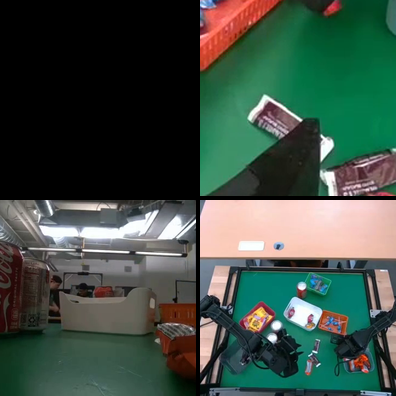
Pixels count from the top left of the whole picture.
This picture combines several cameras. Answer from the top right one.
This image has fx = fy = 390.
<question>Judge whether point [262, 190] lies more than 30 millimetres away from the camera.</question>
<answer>Yep.</answer>
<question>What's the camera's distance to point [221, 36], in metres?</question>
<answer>0.366 metres.</answer>
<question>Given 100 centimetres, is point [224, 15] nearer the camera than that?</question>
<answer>Yep.</answer>
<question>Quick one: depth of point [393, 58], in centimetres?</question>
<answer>40.3 centimetres.</answer>
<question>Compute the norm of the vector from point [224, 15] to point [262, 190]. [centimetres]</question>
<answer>36.6 centimetres.</answer>
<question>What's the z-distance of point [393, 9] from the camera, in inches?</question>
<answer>15.2 inches.</answer>
